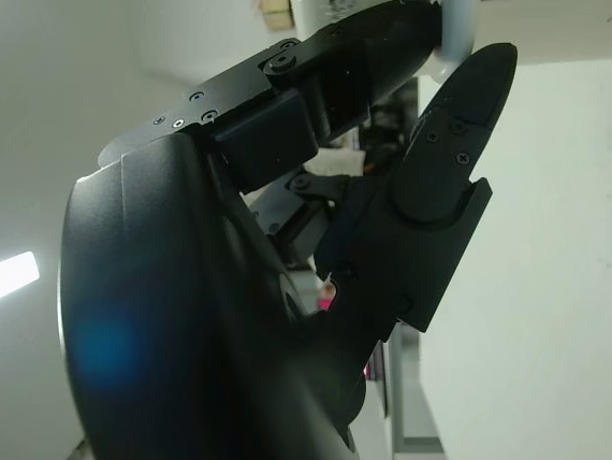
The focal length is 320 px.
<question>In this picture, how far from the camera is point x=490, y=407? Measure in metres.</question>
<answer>Depth: 0.39 m.</answer>
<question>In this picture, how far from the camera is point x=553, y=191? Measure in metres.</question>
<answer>Depth: 0.22 m.</answer>
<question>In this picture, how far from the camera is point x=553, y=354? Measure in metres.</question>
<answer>Depth: 0.25 m.</answer>
